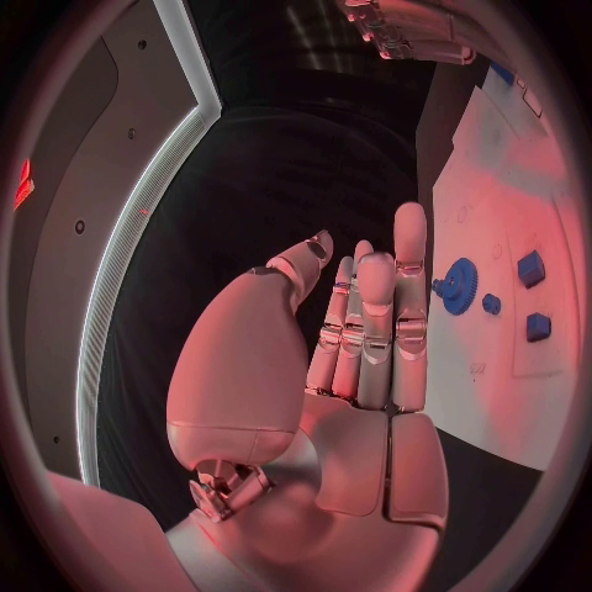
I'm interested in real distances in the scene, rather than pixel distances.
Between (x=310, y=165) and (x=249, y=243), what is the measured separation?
0.433 metres

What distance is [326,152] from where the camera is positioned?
2.436 ft

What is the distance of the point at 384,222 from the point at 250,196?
614 mm

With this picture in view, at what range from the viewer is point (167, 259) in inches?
28.94

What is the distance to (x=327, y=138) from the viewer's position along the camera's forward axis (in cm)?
76.6

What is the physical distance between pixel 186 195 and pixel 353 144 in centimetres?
99.6

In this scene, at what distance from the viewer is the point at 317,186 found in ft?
2.298

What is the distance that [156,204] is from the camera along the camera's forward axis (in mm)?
861

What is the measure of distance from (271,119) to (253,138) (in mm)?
198

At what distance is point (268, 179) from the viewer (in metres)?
0.743

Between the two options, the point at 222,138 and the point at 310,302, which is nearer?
the point at 310,302

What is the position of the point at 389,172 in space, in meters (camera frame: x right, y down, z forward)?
(0.459, -0.508, 0.682)

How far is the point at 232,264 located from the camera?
26.31 inches

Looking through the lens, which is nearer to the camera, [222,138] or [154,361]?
[154,361]

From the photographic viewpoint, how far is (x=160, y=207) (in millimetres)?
847

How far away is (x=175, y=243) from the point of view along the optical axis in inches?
29.41

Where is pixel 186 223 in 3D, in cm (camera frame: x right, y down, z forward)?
(-60.7, -32.2, 76.3)

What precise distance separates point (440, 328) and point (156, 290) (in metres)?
1.108

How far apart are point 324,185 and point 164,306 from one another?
90.4 cm

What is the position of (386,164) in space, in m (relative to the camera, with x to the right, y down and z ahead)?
(0.458, -0.552, 0.693)

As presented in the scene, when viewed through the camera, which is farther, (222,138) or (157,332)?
(222,138)
